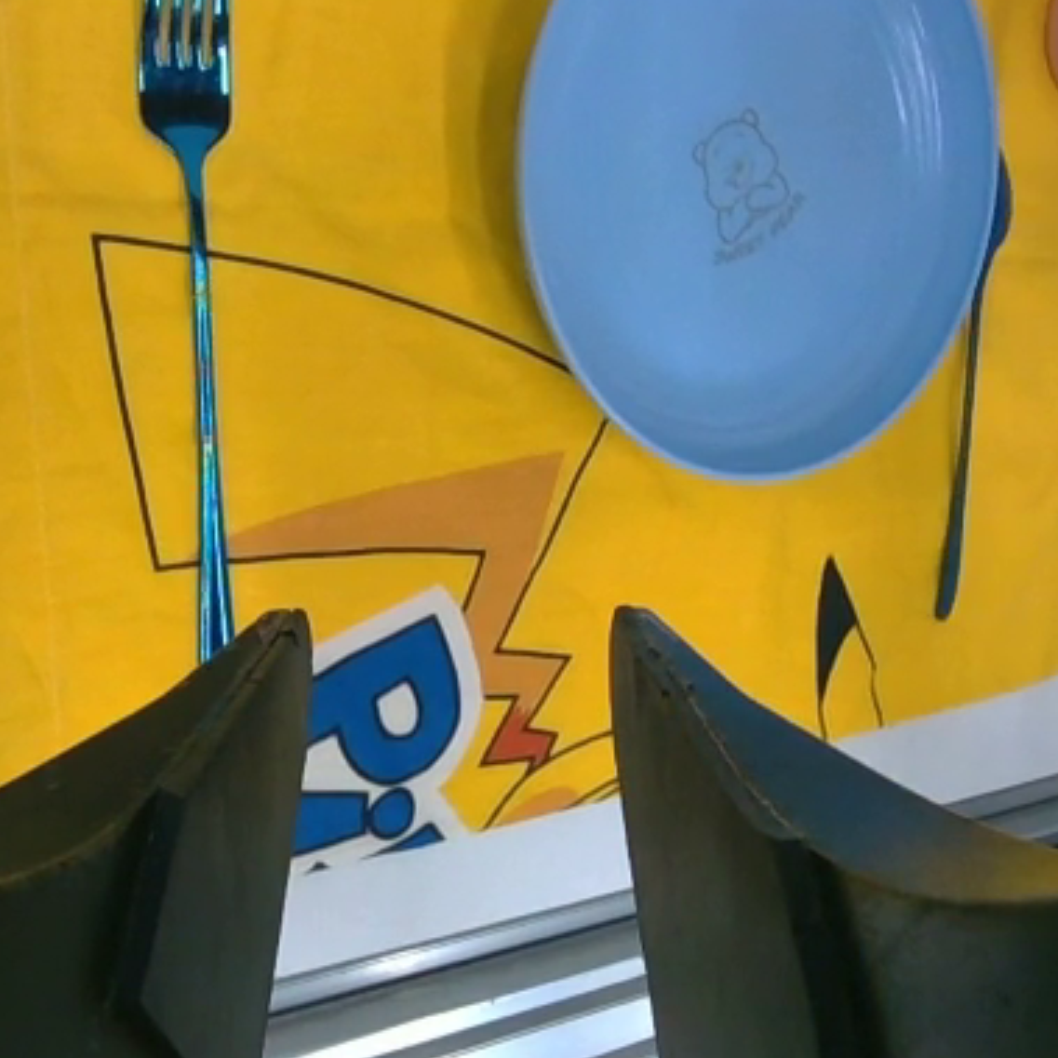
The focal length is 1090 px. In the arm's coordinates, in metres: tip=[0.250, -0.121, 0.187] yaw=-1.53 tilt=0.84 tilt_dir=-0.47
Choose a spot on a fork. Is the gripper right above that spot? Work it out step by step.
Fork: pixel (185, 46)
Going straight down, the gripper lands at: (163, 473)
Offset right in the picture ≈ 0.010 m
Offset up in the picture ≈ 0.112 m
Picture right, in the arm's axes = (cos(yaw), sin(yaw)) = (cos(-1.53), sin(-1.53)) = (0.041, -0.999)
Picture up, in the arm's axes = (-sin(yaw), cos(yaw)) = (0.999, 0.041)
Move = offset right × picture right + offset up × picture up = 0.010 × (0.041, -0.999) + 0.112 × (0.999, 0.041) = (0.112, -0.005) m
Goal = tip + move = (0.250, -0.121) + (0.112, -0.005) = (0.362, -0.126) m
Length of the move = √(0.112² + (-0.005)²) = 0.112 m
Lined up (within 0.02 m)? 0.112 ≥ 0.02, so no
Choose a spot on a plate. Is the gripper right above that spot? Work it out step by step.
Plate: pixel (760, 135)
Going straight down, the gripper lands at: (163, 473)
Offset right in the picture ≈ 0.204 m
Offset up in the picture ≈ 0.101 m
Picture right, in the arm's axes = (cos(yaw), sin(yaw)) = (cos(-1.53), sin(-1.53)) = (0.041, -0.999)
Picture up, in the arm's axes = (-sin(yaw), cos(yaw)) = (0.999, 0.041)
Move = offset right × picture right + offset up × picture up = 0.204 × (0.041, -0.999) + 0.101 × (0.999, 0.041) = (0.109, -0.200) m
Goal = tip + move = (0.250, -0.121) + (0.109, -0.200) = (0.359, -0.321) m
Length of the move = √(0.109² + (-0.200)²) = 0.228 m
Lined up (within 0.02 m)? 0.228 ≥ 0.02, so no
